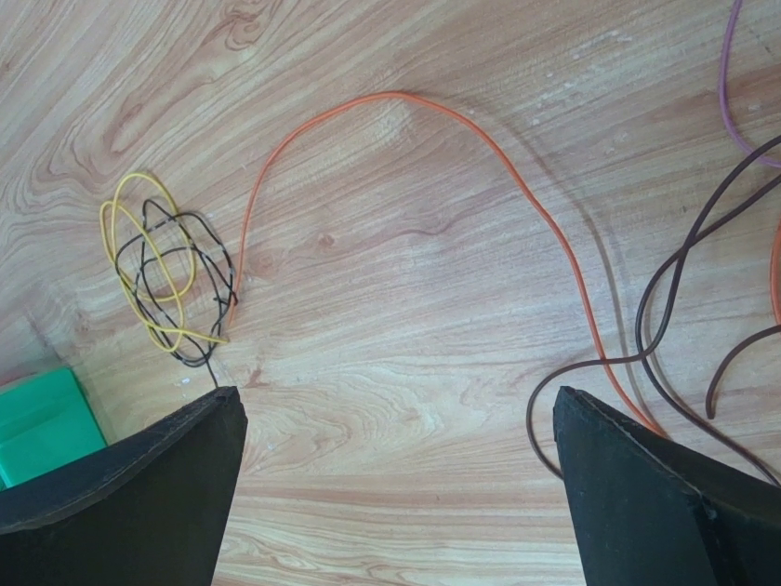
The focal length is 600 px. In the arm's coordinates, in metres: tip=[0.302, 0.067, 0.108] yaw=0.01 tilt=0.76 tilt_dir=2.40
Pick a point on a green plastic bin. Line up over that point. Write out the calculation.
Green plastic bin: at (17, 431)
Going straight down, the gripper lands at: (547, 298)
Offset right in the image ~ -0.387 m
Offset up in the image ~ -0.163 m
Image right, in the arm's axes = (cos(yaw), sin(yaw)) = (cos(0.01), sin(0.01)) = (1.000, 0.010)
Image up, in the arm's axes = (-sin(yaw), cos(yaw)) = (-0.010, 1.000)
Move = offset right * image right + offset up * image up = -0.387 * (1.000, 0.010) + (-0.163) * (-0.010, 1.000) = (-0.385, -0.167) m
Target = tip + move = (0.302, 0.067) + (-0.385, -0.167) = (-0.083, -0.100) m
Length of the move = sqrt((-0.385)**2 + (-0.167)**2) = 0.420 m
Lined up before the move (within 0.02 m)? 0.420 >= 0.02, so no
